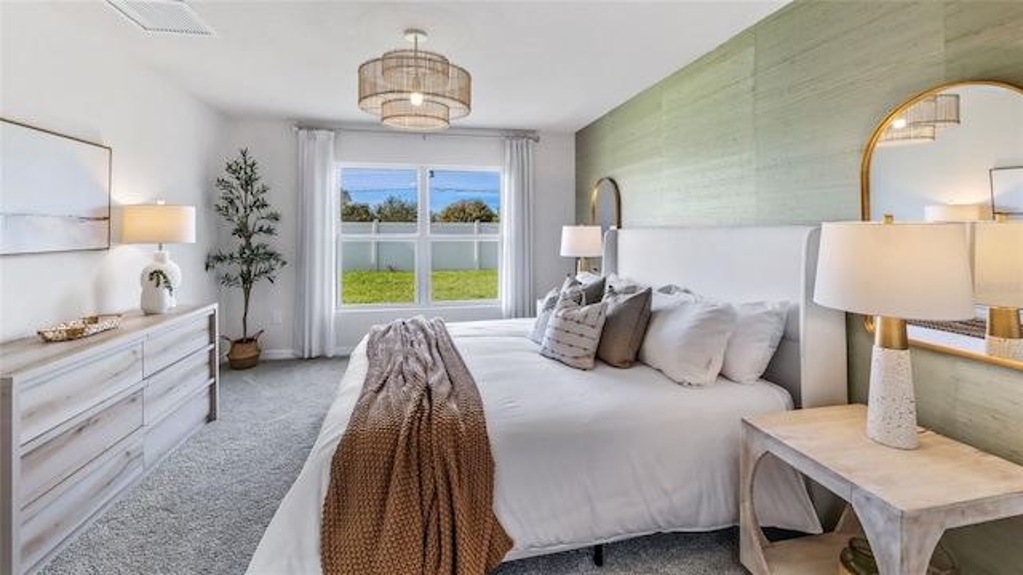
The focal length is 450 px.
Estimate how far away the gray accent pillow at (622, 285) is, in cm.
324.8
